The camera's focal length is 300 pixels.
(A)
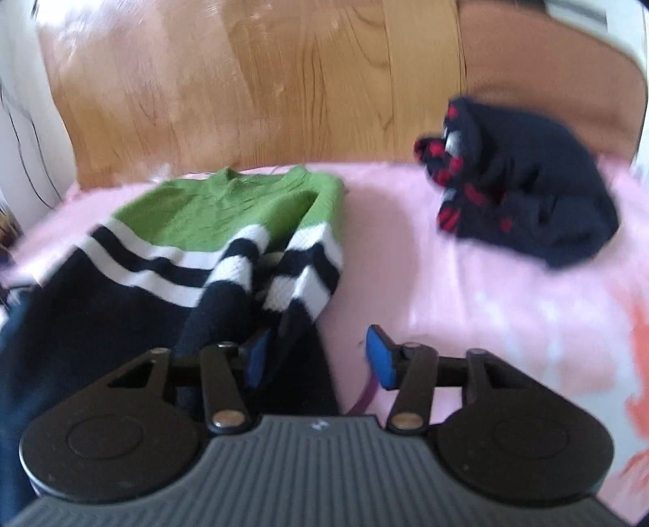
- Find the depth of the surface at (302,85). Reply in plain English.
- The camera sees the surface at (302,85) at a depth of 311 mm.
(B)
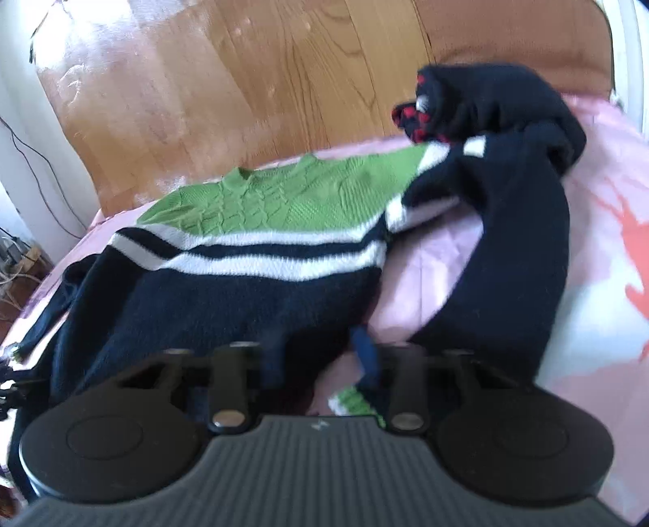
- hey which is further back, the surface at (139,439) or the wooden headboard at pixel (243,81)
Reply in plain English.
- For the surface at (139,439) versus the wooden headboard at pixel (243,81), the deeper object is the wooden headboard at pixel (243,81).
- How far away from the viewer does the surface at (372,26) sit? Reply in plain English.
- The surface at (372,26) is at a depth of 282 mm.
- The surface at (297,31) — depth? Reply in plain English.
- The range from the camera to the surface at (297,31) is 308 mm.
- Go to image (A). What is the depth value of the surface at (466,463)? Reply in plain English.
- Along the camera's viewing axis, the surface at (466,463) is 42 mm out.
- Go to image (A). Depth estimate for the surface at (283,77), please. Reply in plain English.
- Relative to the camera, the surface at (283,77) sits at a depth of 310 mm.
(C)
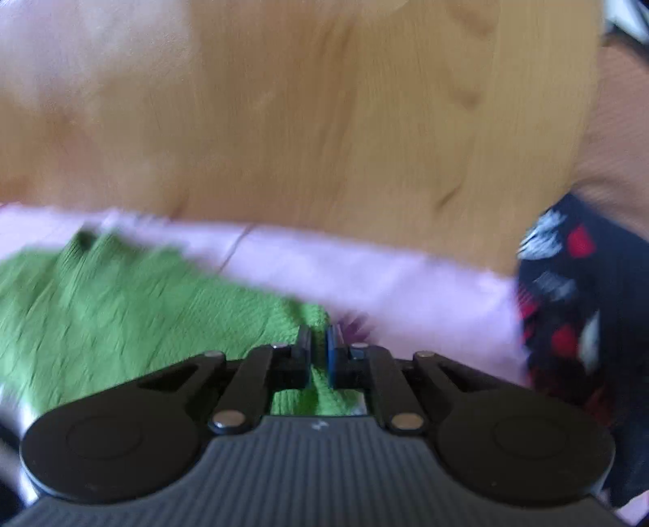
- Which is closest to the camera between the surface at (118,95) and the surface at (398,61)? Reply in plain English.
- Between the surface at (118,95) and the surface at (398,61), the one closer to the camera is the surface at (398,61).
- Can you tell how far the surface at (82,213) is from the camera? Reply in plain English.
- The distance from the camera to the surface at (82,213) is 292 mm.
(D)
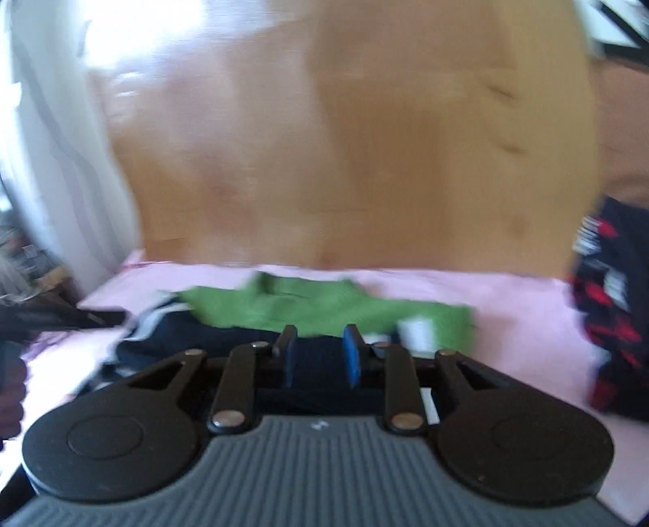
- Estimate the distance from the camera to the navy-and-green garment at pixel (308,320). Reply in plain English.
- The navy-and-green garment at pixel (308,320) appears at a camera distance of 281 mm.
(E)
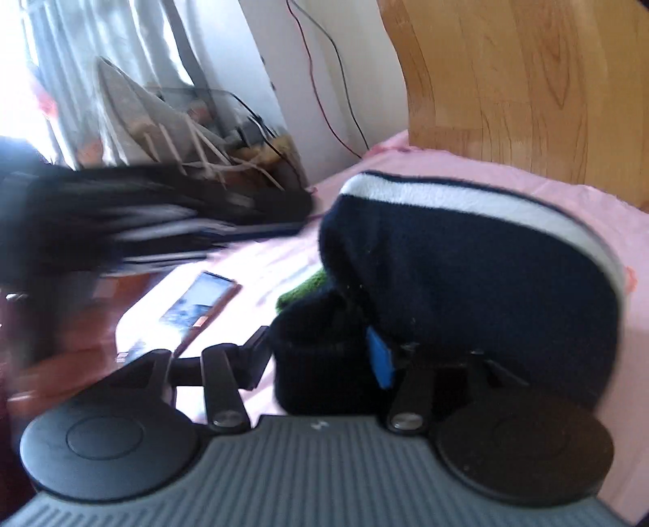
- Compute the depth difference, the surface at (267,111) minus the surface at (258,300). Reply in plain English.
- The camera's distance to the surface at (267,111) is greater than its distance to the surface at (258,300) by 235 mm.
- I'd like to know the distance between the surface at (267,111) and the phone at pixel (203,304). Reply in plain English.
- The surface at (267,111) and the phone at pixel (203,304) are 448 mm apart.
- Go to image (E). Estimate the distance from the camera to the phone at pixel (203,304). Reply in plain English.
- The distance between the camera and the phone at pixel (203,304) comes out to 396 mm.
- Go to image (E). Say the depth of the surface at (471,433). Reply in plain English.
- Relative to the camera, the surface at (471,433) sits at a depth of 49 mm.
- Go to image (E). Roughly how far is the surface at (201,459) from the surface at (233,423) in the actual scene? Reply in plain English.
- The vector from the surface at (201,459) to the surface at (233,423) has a length of 12 mm.
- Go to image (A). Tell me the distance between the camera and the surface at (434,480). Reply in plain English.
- The surface at (434,480) sits 40 mm from the camera.
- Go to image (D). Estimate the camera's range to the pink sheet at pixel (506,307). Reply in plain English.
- The estimated depth of the pink sheet at pixel (506,307) from the camera is 247 mm.
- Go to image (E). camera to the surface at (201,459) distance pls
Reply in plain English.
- Relative to the camera, the surface at (201,459) sits at a depth of 45 mm.
